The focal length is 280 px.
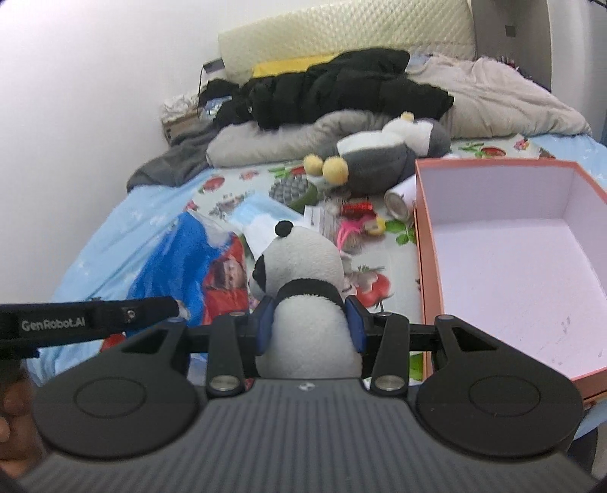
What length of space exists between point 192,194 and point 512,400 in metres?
0.824

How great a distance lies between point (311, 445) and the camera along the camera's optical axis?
0.142ft

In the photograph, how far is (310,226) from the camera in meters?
0.451

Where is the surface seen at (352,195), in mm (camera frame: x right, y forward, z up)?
(95, 576, 87)

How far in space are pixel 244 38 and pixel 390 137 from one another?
71.48 inches

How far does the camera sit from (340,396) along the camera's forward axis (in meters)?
0.058

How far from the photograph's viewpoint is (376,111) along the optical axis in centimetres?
66.2

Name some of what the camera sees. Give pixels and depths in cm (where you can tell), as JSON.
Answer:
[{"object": "empty orange cardboard box", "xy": [425, 266]}, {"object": "plush black-and-white panda", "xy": [304, 273], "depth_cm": 15.1}]

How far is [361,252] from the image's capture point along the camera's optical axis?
0.448m

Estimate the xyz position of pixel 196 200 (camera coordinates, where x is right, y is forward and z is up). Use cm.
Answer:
(-28.6, 68.7, 9.5)

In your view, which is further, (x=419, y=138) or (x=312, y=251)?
(x=419, y=138)

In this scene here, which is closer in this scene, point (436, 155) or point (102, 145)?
point (436, 155)

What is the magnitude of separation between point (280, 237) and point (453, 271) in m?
0.302

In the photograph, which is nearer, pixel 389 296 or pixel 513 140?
pixel 389 296

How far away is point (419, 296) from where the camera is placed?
35.5cm

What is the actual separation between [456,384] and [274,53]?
215.3 cm

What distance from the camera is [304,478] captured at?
3.5 centimetres

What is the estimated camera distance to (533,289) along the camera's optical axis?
11.54 inches
